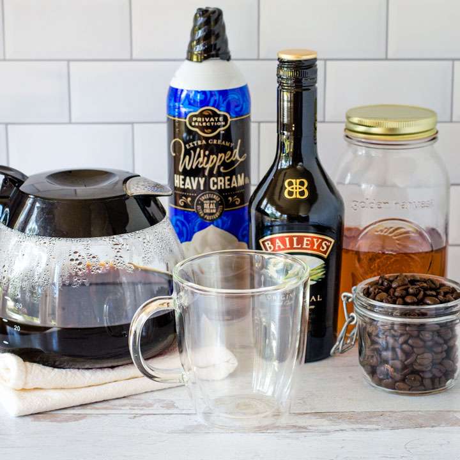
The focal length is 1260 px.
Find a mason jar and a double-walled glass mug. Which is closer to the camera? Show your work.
Mason jar: pixel (391, 195), depth ≈ 105.4 cm
Double-walled glass mug: pixel (234, 334), depth ≈ 88.7 cm
Compare the depths: 88.7 < 105.4
Answer: double-walled glass mug
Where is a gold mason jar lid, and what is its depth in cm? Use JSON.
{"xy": [390, 122], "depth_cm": 99.9}
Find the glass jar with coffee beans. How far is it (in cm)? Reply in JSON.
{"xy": [405, 331], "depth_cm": 93.4}
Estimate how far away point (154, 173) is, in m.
1.209
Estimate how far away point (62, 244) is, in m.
0.948
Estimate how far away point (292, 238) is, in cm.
96.4
